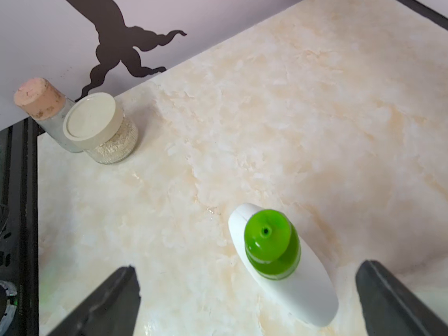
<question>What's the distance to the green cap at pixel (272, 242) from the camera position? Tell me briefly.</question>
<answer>Close to 0.129 meters.</answer>
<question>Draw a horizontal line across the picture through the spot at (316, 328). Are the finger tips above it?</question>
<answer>Yes.</answer>
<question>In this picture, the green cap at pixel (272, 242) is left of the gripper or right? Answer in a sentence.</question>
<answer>The answer is right.</answer>
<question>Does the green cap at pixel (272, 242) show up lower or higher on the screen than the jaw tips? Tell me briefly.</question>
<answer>The green cap at pixel (272, 242) is higher in the frame.</answer>
